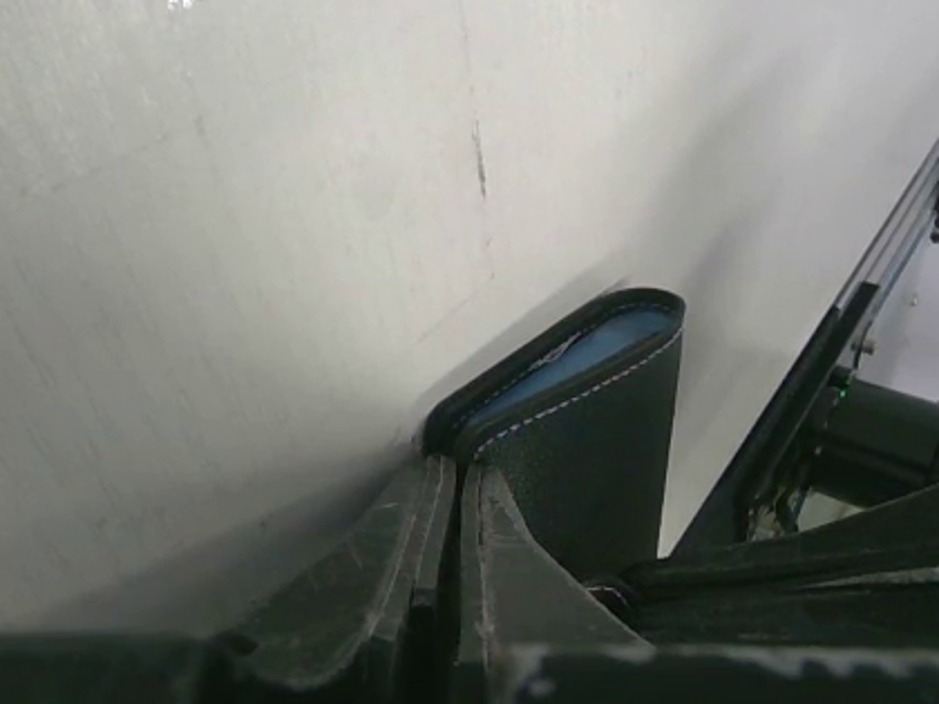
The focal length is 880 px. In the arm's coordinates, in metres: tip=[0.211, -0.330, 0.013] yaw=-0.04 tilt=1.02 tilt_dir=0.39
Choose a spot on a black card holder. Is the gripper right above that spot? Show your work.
Black card holder: at (571, 416)
Where the gripper would land: (425, 459)
Gap right in the image ~ 0.021 m
Gap up in the image ~ 0.004 m
Image right, in the arm's axes = (cos(yaw), sin(yaw)) = (cos(-0.04), sin(-0.04)) = (0.999, -0.040)
Image up, in the arm's axes = (-sin(yaw), cos(yaw)) = (0.040, 0.999)
Move = gap right * image right + gap up * image up = 0.021 * (0.999, -0.040) + 0.004 * (0.040, 0.999) = (0.021, 0.003) m
New position = tip + move = (0.211, -0.330) + (0.021, 0.003) = (0.232, -0.327) m
Length of the move = sqrt(0.021**2 + 0.003**2) = 0.021 m
Lined up (within 0.02 m)? 0.021 >= 0.02, so no
